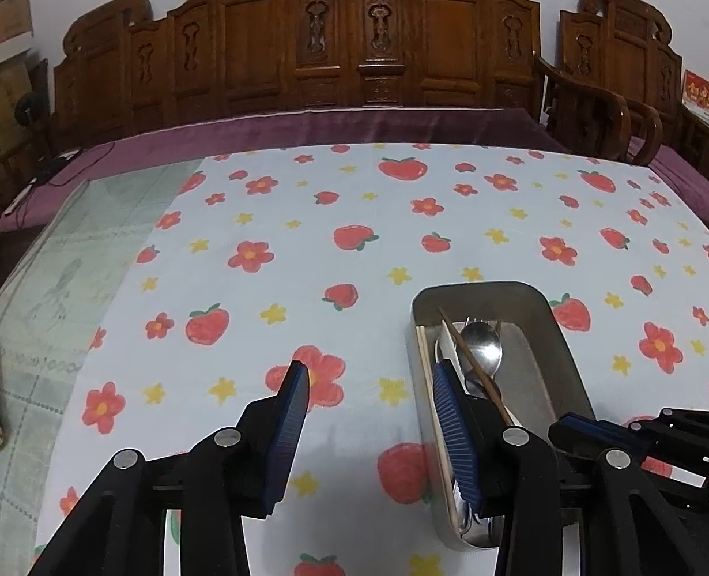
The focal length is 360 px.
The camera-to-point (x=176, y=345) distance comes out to 0.33 m.
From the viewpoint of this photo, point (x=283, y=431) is 0.09 m away.
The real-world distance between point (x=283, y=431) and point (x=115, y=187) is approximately 0.74 m.
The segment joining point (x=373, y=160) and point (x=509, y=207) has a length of 0.24 m.
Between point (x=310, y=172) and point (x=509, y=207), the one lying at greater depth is point (x=310, y=172).
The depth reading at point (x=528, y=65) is 1.00 m.
